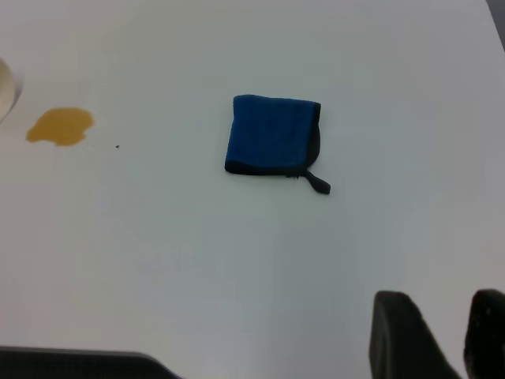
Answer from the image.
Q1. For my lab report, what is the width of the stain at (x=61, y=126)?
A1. 2.8 in.

